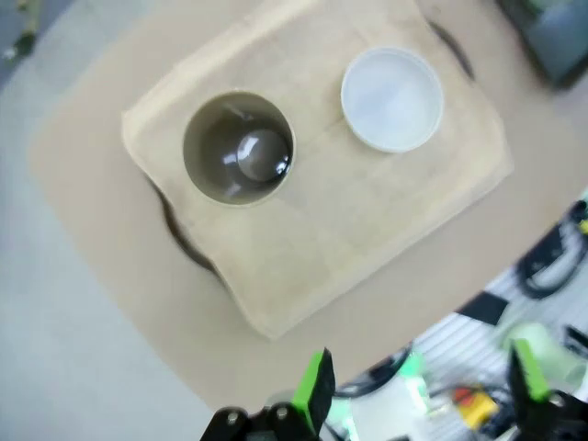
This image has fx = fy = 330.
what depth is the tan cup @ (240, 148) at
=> 0.384 m
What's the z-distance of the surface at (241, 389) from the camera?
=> 0.454 m
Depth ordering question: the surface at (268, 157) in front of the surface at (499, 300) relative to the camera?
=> yes
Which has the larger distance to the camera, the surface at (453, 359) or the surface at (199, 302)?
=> the surface at (453, 359)
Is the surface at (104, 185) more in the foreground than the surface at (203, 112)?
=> no
